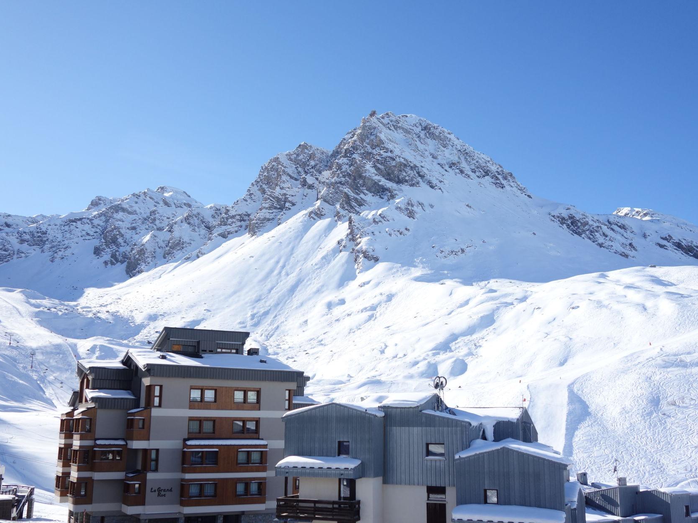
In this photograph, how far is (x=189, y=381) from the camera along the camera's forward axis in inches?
1793

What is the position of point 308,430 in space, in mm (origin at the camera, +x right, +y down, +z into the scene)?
(-2112, 8781, 35147)

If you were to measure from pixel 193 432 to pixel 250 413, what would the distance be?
4020mm

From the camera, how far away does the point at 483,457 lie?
3154 centimetres

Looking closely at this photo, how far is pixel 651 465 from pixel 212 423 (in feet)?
144

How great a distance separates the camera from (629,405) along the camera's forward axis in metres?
75.8

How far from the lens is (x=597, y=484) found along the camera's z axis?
51.9 m

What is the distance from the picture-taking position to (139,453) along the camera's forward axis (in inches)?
1765

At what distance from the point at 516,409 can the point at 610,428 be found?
31231 mm

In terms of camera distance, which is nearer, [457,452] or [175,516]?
[457,452]

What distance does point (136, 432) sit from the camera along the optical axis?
44.4 metres

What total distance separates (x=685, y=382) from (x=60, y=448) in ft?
217

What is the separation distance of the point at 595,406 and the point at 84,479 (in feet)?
182

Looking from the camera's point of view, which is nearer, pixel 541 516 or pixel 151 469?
pixel 541 516

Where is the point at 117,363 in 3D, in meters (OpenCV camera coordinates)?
(-17.17, 7.64, 50.21)

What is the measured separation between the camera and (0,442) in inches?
2921

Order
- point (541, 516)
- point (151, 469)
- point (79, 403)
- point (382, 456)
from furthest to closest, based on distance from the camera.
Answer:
point (79, 403) > point (151, 469) > point (382, 456) > point (541, 516)

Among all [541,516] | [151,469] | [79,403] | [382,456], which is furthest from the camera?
[79,403]

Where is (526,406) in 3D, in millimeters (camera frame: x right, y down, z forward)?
(20355, 16645, 78498)

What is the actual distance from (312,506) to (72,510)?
2181 centimetres

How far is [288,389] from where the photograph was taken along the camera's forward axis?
159 feet

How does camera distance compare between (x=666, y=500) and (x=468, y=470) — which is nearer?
(x=468, y=470)

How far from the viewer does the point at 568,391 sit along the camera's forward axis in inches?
3151
